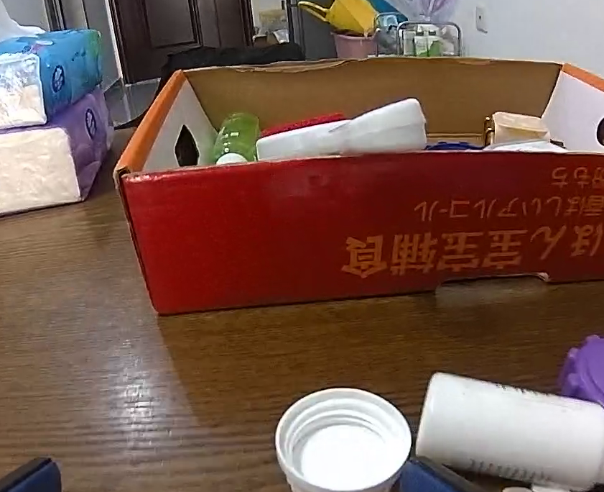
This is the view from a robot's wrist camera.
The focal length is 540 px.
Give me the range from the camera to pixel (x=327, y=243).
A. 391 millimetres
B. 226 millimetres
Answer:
B
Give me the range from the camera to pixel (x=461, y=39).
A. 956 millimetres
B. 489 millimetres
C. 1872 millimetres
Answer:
C
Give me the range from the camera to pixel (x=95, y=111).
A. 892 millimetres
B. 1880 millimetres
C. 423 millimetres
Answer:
C
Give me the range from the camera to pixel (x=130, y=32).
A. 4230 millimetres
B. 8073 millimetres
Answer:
A
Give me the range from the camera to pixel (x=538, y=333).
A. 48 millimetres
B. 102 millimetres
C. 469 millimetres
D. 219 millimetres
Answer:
D
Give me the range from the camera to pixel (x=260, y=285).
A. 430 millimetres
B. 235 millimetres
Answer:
B
